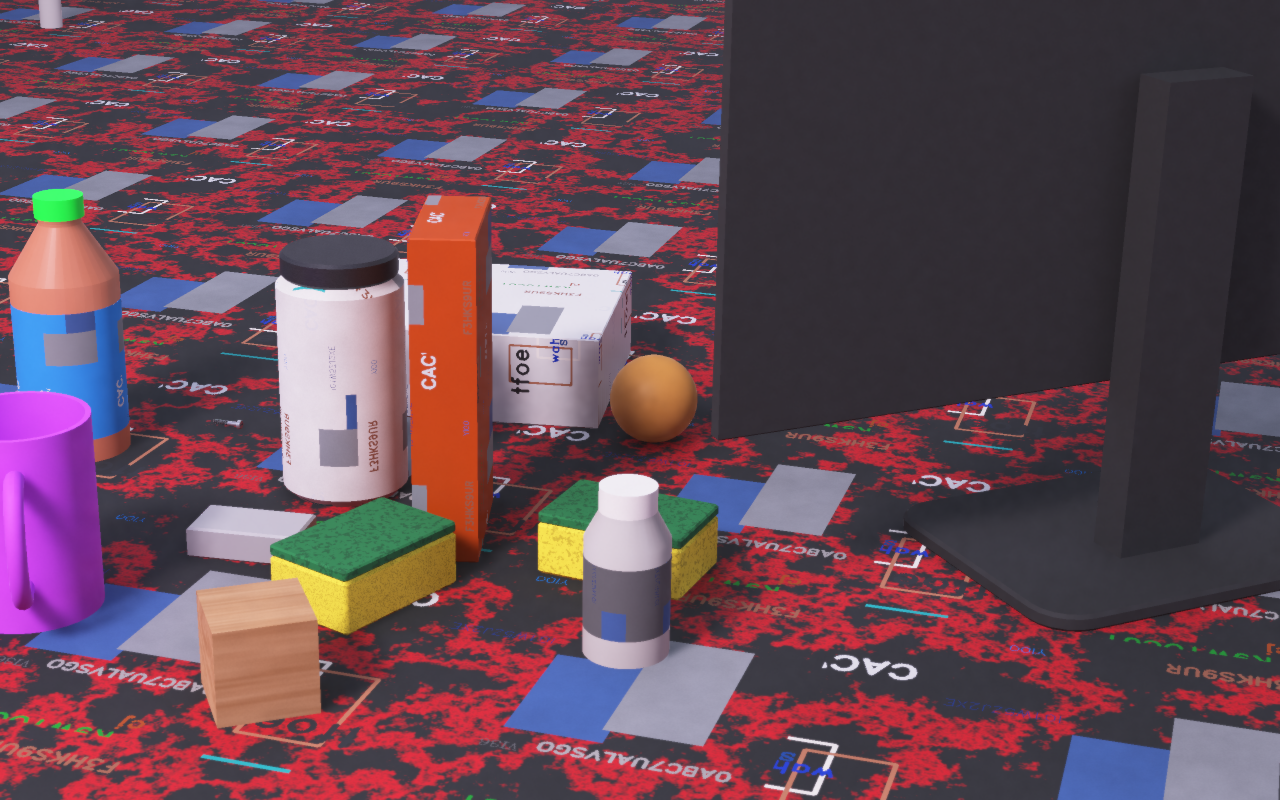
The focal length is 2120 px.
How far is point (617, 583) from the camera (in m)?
1.058
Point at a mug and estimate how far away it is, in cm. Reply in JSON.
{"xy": [47, 513], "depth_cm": 108.2}
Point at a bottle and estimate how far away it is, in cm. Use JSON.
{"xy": [71, 318], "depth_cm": 128.8}
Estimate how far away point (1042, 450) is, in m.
1.373
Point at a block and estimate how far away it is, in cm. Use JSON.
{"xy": [242, 532], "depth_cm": 118.1}
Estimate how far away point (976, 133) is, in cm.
108.7
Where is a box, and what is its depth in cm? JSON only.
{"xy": [452, 365], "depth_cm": 115.2}
